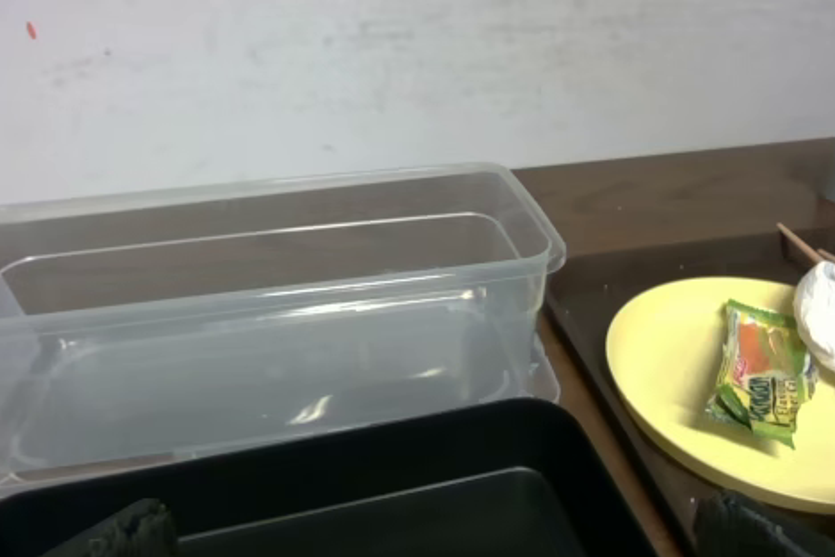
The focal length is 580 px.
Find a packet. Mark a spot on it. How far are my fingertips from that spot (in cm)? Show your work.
Where the fingertips would meet: pixel (426, 526), depth ≈ 9.5 cm
Packet: pixel (766, 379), depth ≈ 31.9 cm
Ahead = object depth - fingertip depth = 31.9 - 9.5 = 22.4 cm
Right of the fingertips ≈ 18.6 cm
Down from the fingertips ≈ -0.1 cm
Distance = √(ahead² + right² + down²) = √(22.4² + 18.6² + (-0.1)²) = 29.1 cm
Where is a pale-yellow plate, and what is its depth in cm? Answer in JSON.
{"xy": [832, 477], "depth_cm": 28.2}
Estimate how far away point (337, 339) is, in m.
0.28
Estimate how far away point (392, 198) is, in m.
0.37
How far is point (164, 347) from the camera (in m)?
0.27
